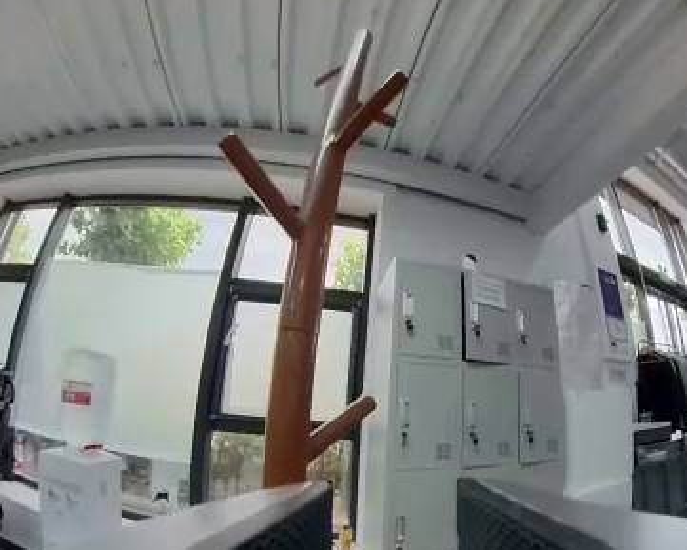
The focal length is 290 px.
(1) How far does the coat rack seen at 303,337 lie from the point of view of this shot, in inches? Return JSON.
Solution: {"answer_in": 8.0}
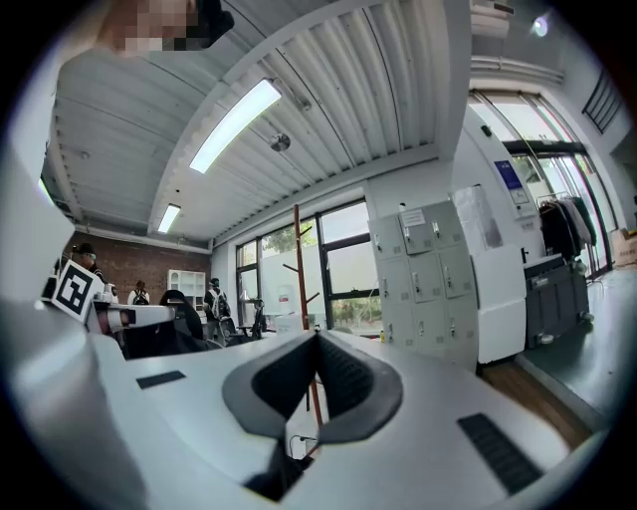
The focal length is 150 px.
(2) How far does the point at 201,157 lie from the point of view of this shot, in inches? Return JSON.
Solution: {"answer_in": 45.0}
